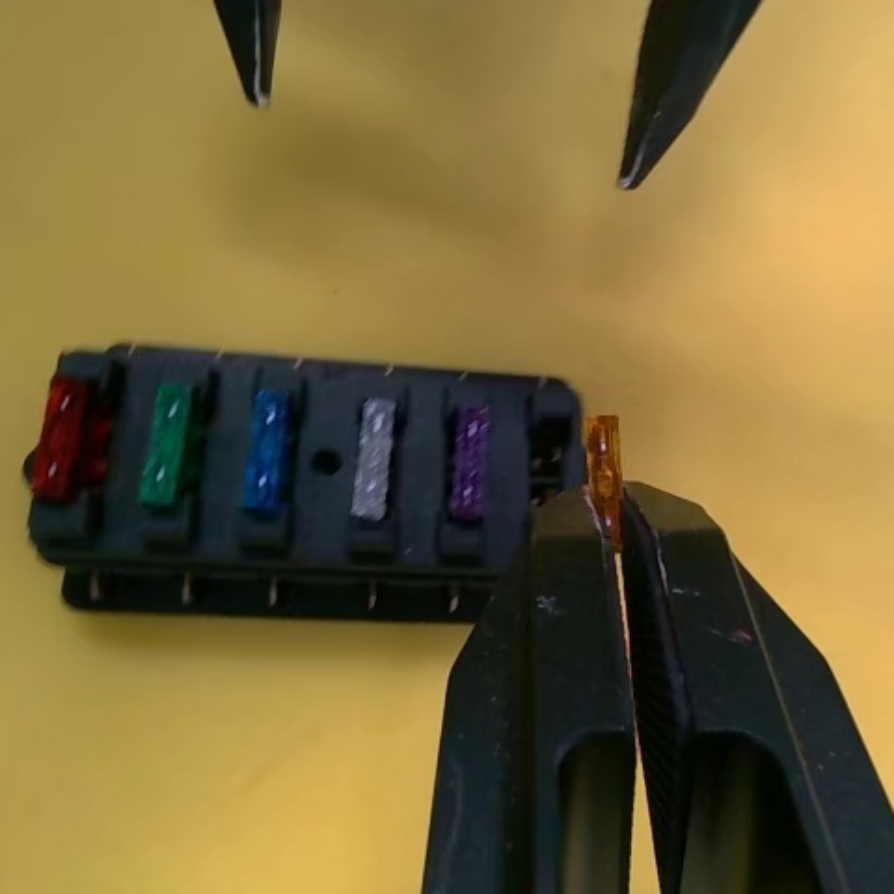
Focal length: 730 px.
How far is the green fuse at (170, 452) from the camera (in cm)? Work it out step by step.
True size: about 2.1 cm
Opposite edges: (161, 507), (183, 386)
Size in pixels = sqrt((183 - 161)^2 + (507 - 386)^2) = 123 px
Depth = focal length * true size / size in pixels = 730 * 2.1 / 123 = 12.5 cm
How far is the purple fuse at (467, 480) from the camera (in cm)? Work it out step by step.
True size: about 2.0 cm
Opposite edges: (465, 521), (473, 409)
Size in pixels = sqrt((473 - 465)^2 + (521 - 409)^2) = 112 px
Depth = focal length * true size / size in pixels = 730 * 2.0 / 112 = 13.0 cm
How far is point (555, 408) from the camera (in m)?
0.14
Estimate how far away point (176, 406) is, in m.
0.12
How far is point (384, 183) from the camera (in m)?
0.16
